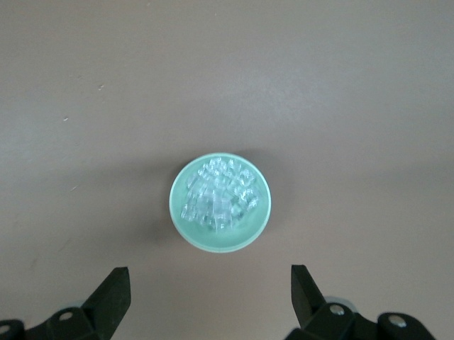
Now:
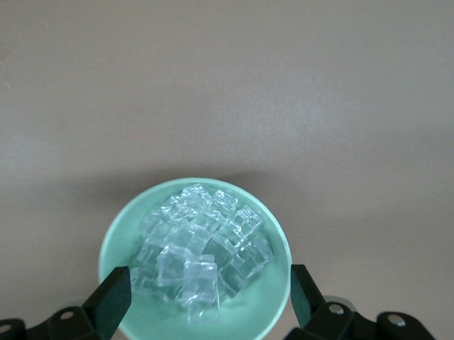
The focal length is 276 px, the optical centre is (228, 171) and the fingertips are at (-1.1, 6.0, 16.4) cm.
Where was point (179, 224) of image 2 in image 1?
[208, 180]
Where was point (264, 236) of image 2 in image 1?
[256, 186]
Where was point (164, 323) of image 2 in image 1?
[202, 236]
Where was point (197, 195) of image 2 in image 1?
[218, 164]
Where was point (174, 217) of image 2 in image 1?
[206, 176]
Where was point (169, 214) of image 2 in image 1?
[202, 175]
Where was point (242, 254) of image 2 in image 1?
[244, 196]
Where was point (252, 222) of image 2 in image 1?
[250, 178]
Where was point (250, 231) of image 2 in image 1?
[248, 183]
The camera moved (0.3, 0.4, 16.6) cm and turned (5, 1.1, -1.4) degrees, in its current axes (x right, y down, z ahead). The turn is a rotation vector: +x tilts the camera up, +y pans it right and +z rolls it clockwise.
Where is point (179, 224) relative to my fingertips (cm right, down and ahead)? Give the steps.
Match in image 1: (208, 180)
Lens distortion: small
Corrected for the turn = (208, 180) rotated by (-5, -1.1, 1.4) degrees = (202, 204)
Disparity in x = 202 - 179 = 23 px
Pixels from centre = 202 - 228 = -26 px
Depth = (focal length * move right - pixels from centre * move ahead) / disparity = (276 * 0.3 - (-26) * 16.6) / 23 = (82.8 - (-431.6)) / 23 = 514.4 / 23 = 22.4 cm
Right of the camera = (x - centre x) * depth / focal length = (179 - 228) * 22.4 / 276 = -4.0 cm
Down from the camera = (y - centre y) * depth / focal length = (224 - 171) * 22.4 / 276 = 4.3 cm
Offset = (right, down, depth) - fingertips = (-4.0, 4.3, 22.4) - (-1.1, 6.0, 16.4) = (-2.9, -1.7, 6.0) cm
Would the fingertips close on that exact spot? no
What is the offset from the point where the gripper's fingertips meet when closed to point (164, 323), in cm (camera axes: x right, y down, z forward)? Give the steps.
Match in image 1: (202, 236)
Lens distortion: small
Corrected for the turn = (202, 236) rotated by (-5, -1.1, 1.4) degrees = (194, 261)
Disparity in y = 261 - 323 = -62 px
Pixels from centre = 261 - 171 = 90 px
Depth = (focal length * move down - pixels from centre * move ahead) / disparity = (276 * 0.4 - 90 * 16.6) / (-62) = (110.4 - 1494) / (-62) = -1383.6 / (-62) = 22.3 cm
Right of the camera: about -5.2 cm
Down from the camera: about 12.5 cm
Offset = (right, down, depth) - fingertips = (-5.2, 12.5, 22.3) - (-1.1, 6.0, 16.4) = (-4.1, 6.5, 5.9) cm
Would the fingertips close on that exact spot? no
